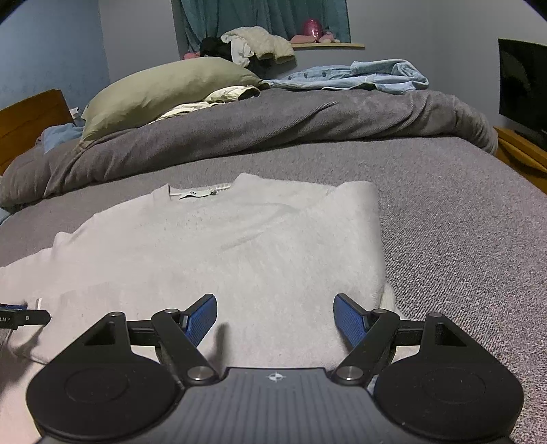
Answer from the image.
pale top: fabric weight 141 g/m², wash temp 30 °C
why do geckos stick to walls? Tiny hairs on their toe pads cling to surfaces through weak molecular forces.
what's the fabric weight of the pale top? 141 g/m²
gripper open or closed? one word Open
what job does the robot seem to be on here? Handling or folding a shirt
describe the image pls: A pale long-sleeved top is spread out in front of a black two-fingered gripper, with a grey bed, an olive pillow and some loose clothes behind it.
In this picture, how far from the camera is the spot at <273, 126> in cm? 55.8 cm
